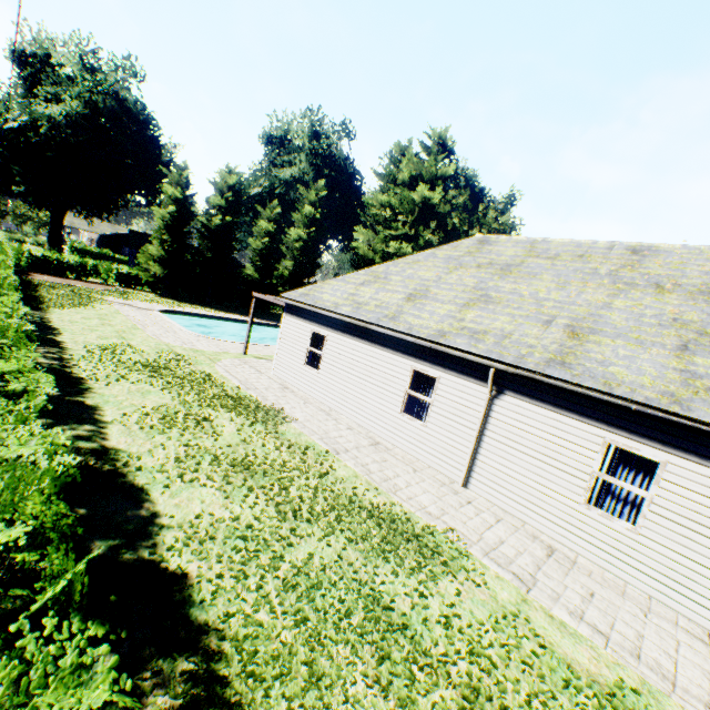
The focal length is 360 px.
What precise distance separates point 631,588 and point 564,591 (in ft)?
5.74

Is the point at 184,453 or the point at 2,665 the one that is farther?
the point at 184,453

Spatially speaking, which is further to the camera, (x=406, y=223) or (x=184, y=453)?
(x=406, y=223)

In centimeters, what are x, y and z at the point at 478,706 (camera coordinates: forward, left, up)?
(396, -138, -392)

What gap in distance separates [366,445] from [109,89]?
48.1m

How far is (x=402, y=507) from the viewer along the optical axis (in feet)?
24.9

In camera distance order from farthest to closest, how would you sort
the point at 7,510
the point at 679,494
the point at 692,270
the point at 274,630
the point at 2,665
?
the point at 692,270 > the point at 679,494 > the point at 274,630 > the point at 7,510 > the point at 2,665

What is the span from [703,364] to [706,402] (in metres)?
1.09

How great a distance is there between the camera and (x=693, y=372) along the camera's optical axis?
6.95 m

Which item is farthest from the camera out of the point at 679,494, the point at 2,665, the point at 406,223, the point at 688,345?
the point at 406,223

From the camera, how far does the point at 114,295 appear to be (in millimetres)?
26719

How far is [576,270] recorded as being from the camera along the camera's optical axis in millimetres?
10883

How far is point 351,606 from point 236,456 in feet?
14.2

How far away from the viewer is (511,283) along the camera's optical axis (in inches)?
442

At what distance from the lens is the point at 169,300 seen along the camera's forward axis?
32438 millimetres

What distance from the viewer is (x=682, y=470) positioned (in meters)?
6.46

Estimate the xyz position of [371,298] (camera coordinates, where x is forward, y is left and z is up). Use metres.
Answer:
(12.85, -0.58, 2.03)

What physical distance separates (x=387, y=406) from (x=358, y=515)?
15.4 feet

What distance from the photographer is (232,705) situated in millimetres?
3369

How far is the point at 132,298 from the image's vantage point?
27688 mm

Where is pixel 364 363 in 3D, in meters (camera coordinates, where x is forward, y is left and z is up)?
(12.02, -0.32, -0.28)

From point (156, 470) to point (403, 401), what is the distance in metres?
6.68

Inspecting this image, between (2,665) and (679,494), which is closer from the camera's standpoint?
(2,665)
